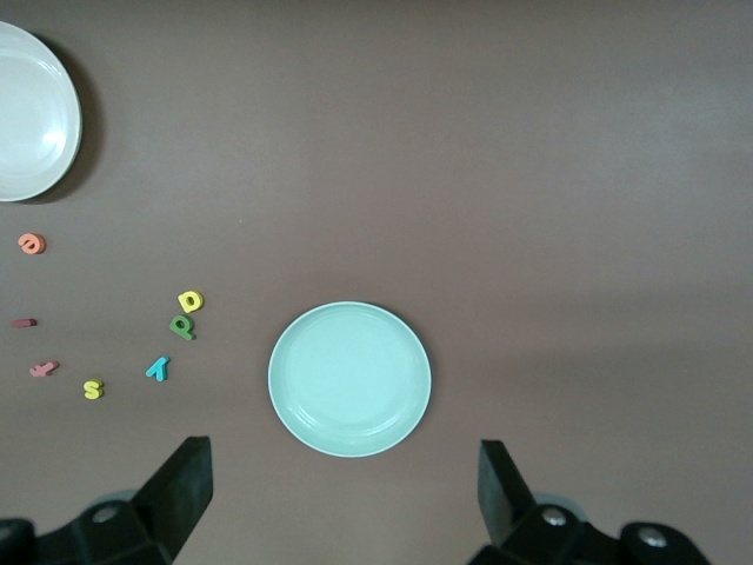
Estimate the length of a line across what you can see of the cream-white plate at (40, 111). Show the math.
True span ≈ 16.9 cm
Edge pixels: (40, 41), (40, 192)
Apparent span = 192 - 41 = 151 px
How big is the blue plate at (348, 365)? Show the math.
True span ≈ 19.8 cm
Edge pixels: (268, 379), (430, 379)
Apparent span = 430 - 268 = 162 px
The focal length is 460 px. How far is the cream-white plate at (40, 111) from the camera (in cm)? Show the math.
Distance from the camera = focal length × true span / apparent span = 460 × 16.9 / 151 = 51.5 cm
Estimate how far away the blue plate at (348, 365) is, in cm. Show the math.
Distance from the camera = focal length × true span / apparent span = 460 × 19.8 / 162 = 56.2 cm
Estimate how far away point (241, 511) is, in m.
0.617
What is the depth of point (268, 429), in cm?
59.5
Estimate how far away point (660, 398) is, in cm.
56.3
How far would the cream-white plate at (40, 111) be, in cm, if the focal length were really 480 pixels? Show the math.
Distance from the camera = focal length × true span / apparent span = 480 × 16.9 / 151 = 53.7 cm
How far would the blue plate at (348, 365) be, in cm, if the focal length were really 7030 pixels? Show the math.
Distance from the camera = focal length × true span / apparent span = 7030 × 19.8 / 162 = 859.2 cm
